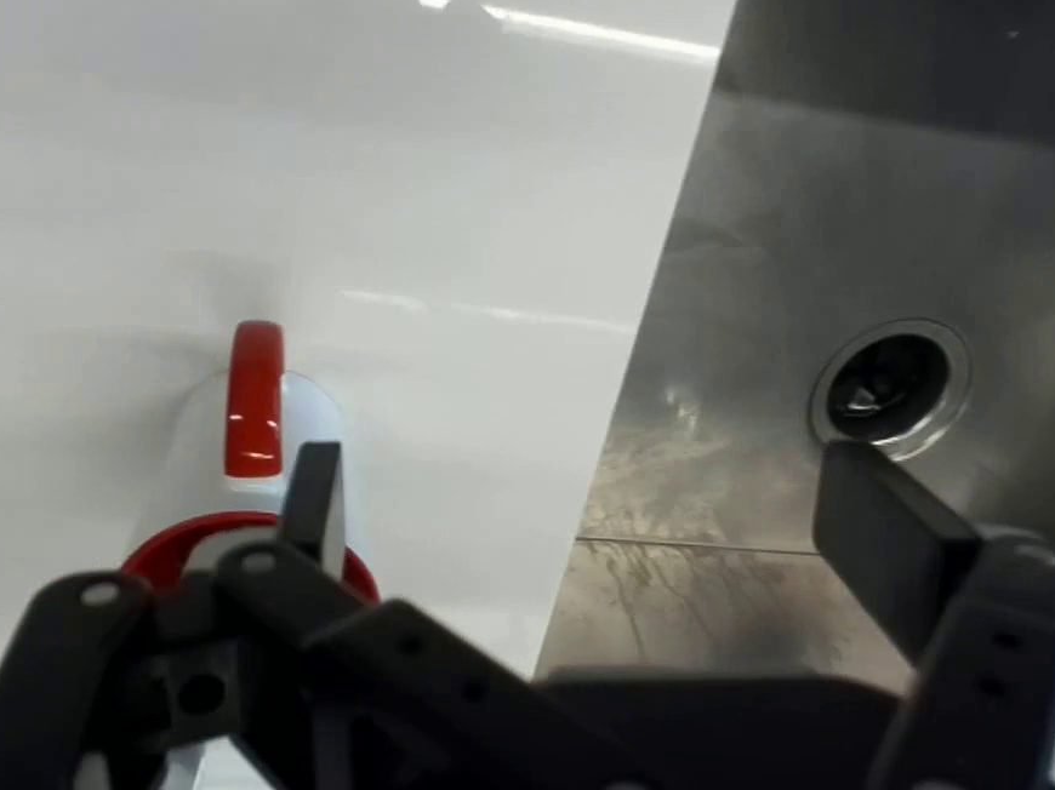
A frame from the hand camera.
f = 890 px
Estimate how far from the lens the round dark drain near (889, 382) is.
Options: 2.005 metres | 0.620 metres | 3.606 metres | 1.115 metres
0.620 metres
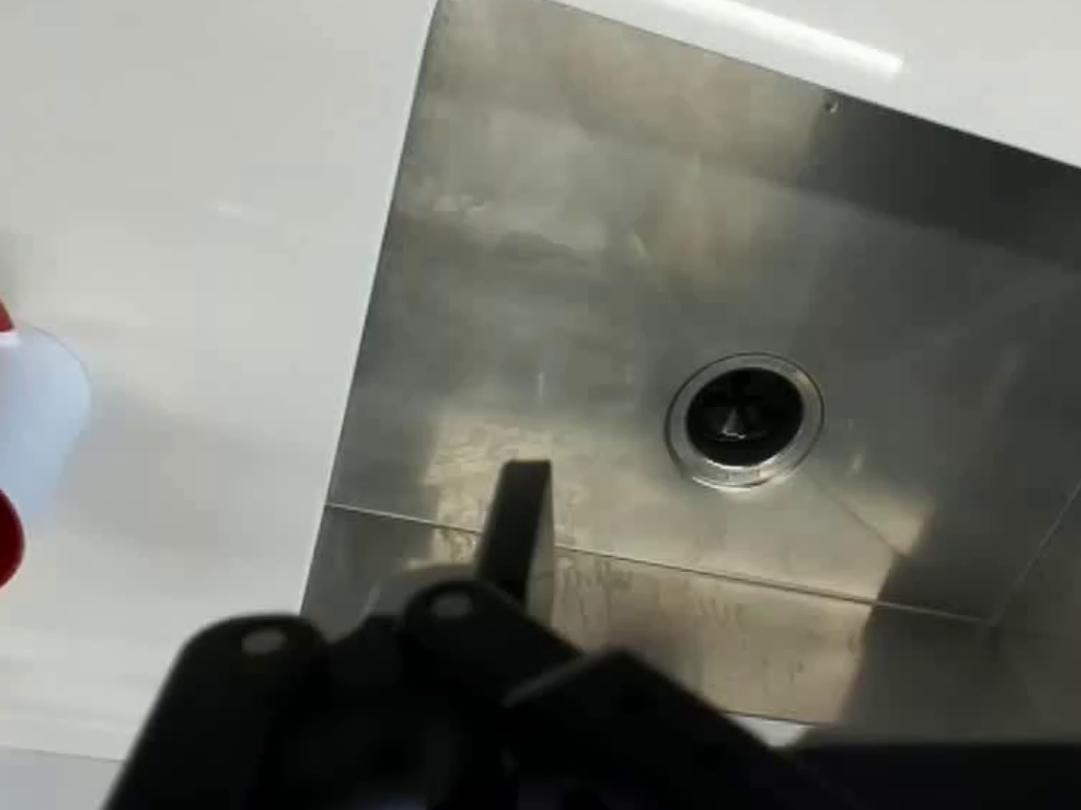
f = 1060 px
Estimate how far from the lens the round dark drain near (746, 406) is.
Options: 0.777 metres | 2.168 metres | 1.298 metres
0.777 metres
